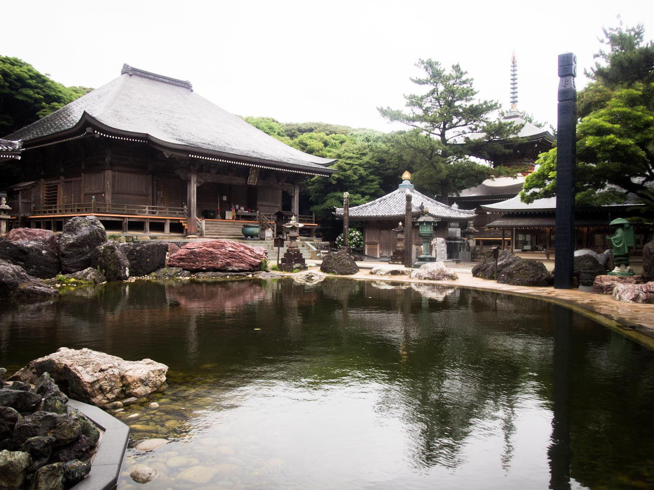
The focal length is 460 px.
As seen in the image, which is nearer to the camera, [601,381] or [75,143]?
[601,381]

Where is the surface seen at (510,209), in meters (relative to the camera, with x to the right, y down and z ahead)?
(9.58, -1.85, 24.19)

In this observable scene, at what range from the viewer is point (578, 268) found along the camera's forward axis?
48.5ft

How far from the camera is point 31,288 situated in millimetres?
11734

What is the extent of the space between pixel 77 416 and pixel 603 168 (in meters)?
15.8

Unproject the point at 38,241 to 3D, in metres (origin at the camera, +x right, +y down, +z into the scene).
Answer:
(-9.66, -0.12, 15.48)

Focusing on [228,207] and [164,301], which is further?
[228,207]

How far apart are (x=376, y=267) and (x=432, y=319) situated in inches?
486

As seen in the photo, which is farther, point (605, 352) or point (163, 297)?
point (163, 297)

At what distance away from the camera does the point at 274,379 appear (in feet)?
17.5

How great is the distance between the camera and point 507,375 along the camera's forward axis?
5.50 metres

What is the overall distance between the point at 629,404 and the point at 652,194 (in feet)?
40.8

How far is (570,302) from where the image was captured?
441 inches

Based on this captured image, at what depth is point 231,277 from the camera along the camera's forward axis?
698 inches

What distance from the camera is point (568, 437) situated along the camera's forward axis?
3869 mm

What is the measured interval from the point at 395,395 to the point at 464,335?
10.6ft

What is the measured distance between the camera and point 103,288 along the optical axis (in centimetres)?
1391

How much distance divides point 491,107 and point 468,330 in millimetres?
25517

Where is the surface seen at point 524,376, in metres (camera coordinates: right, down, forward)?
(2.34, 1.56, 5.48)

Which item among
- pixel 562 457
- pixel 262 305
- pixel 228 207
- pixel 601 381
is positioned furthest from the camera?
pixel 228 207

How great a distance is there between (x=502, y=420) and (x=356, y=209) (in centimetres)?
2423

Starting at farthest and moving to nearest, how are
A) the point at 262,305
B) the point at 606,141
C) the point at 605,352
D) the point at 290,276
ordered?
1. the point at 290,276
2. the point at 606,141
3. the point at 262,305
4. the point at 605,352

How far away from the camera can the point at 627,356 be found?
21.0ft
